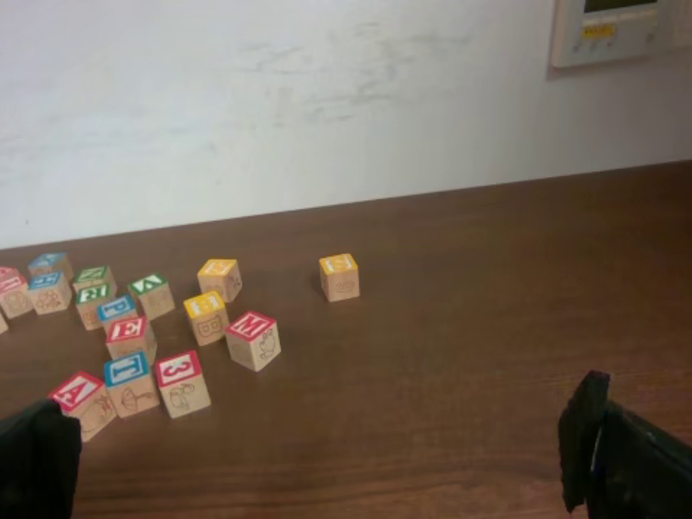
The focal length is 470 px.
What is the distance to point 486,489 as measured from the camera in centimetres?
26.9

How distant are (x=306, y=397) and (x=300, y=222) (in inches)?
11.78

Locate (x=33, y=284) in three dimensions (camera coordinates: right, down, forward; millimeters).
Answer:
(-316, 26, 441)

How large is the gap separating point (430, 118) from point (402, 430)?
1.356 ft

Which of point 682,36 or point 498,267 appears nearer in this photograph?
point 498,267

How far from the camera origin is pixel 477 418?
312 millimetres

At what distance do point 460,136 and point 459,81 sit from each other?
0.068 meters

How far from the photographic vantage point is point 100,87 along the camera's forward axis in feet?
1.690

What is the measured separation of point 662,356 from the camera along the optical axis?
0.353m

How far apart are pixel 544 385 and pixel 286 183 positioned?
0.396 meters

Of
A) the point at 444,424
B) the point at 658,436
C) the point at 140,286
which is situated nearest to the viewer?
the point at 658,436

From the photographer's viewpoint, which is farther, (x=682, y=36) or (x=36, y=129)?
(x=682, y=36)

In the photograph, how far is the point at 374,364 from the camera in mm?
362

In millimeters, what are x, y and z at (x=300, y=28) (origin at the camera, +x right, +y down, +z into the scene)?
(-52, -260, 521)

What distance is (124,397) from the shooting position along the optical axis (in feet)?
1.036

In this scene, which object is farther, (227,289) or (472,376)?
(227,289)

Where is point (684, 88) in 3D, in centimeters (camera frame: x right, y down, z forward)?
(41.9, -21.3, 62.7)

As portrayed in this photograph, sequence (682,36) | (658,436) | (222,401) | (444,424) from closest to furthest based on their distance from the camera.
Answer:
(658,436)
(444,424)
(222,401)
(682,36)

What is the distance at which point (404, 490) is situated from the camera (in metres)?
0.269

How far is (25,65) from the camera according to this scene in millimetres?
491

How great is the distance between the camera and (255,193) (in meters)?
0.612

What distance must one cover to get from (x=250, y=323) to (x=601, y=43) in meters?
0.529

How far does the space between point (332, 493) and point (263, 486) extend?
0.136ft
